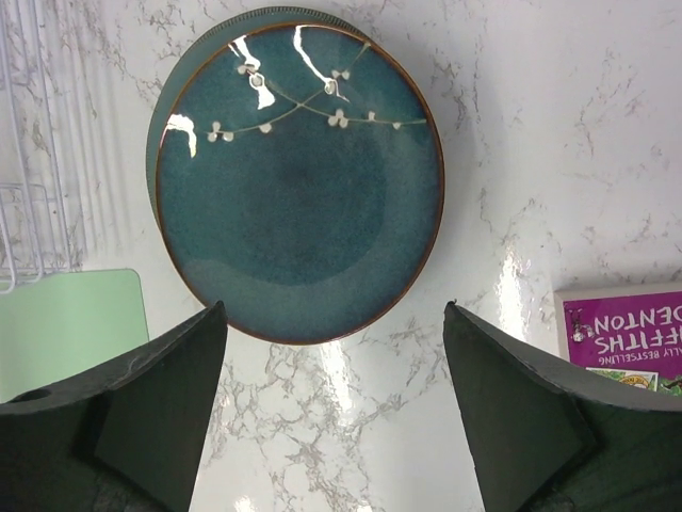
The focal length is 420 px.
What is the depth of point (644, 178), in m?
0.25
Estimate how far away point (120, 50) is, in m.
0.35
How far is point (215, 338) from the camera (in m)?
0.14
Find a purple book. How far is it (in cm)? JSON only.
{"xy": [621, 333], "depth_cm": 24.3}
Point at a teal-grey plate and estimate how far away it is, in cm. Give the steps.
Position in the image: (294, 170)
Edges: (240, 22), (353, 330)
Apparent size = √((353 − 240)² + (330 − 22)²) = 328 px
Actual size ≈ 22.8 cm
Depth = focal length × actual size ÷ apparent size = 420 × 22.8 ÷ 328 = 29.2 cm
